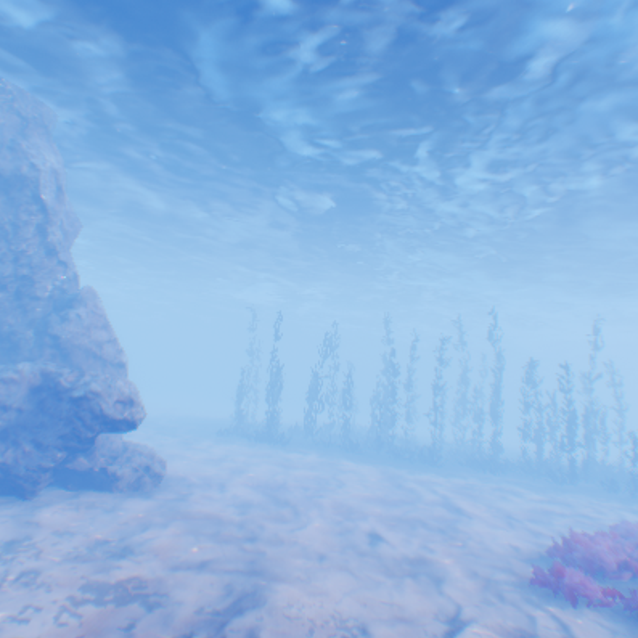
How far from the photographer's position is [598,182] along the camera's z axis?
2118cm

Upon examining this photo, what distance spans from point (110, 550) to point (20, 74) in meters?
15.8

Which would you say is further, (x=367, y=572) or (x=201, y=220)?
(x=201, y=220)

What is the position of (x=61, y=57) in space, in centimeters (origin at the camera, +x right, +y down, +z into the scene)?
(-821, -841, 1551)

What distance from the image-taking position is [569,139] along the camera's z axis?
17.9 m

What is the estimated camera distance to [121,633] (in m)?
6.95

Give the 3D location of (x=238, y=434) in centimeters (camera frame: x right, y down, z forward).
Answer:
(-486, 678, 3184)

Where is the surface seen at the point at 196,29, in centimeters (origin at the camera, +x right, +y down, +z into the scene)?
(-343, -818, 1365)

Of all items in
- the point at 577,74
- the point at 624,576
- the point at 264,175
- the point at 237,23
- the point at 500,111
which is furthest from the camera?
the point at 264,175

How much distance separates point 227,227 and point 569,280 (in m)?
25.2

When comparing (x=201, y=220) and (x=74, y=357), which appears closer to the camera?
(x=74, y=357)

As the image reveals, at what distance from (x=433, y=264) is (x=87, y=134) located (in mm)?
24657

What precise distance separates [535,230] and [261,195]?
15034mm

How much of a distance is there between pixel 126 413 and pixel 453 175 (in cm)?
1621

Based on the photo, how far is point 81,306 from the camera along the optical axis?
17.5 m

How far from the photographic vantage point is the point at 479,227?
92.6 feet

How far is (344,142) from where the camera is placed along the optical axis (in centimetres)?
1960

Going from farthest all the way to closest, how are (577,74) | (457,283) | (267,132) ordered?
(457,283) > (267,132) > (577,74)

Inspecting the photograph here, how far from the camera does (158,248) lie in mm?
40307

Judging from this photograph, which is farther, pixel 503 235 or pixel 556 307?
pixel 556 307

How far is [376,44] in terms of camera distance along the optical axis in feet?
44.7

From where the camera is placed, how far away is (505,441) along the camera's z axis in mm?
50495

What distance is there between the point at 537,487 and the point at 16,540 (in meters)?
20.2
